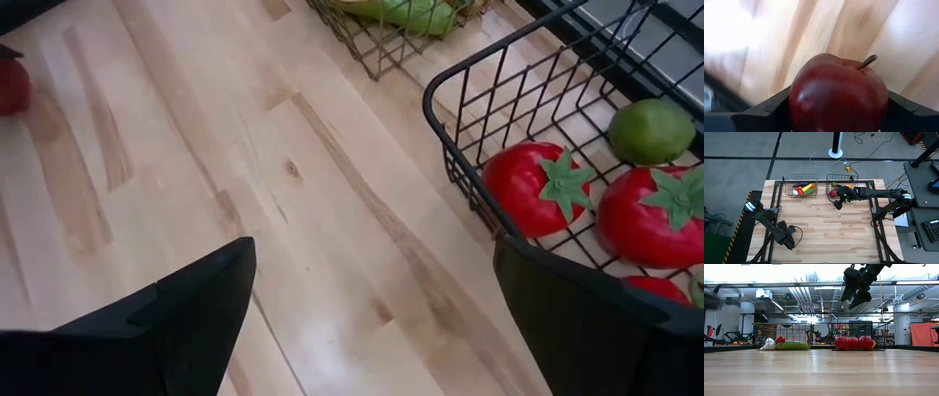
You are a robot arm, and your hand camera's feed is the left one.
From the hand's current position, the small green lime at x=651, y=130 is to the right.
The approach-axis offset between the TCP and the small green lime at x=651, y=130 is 16 centimetres.
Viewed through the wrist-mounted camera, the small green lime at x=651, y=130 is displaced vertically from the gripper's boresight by 1 centimetre up.
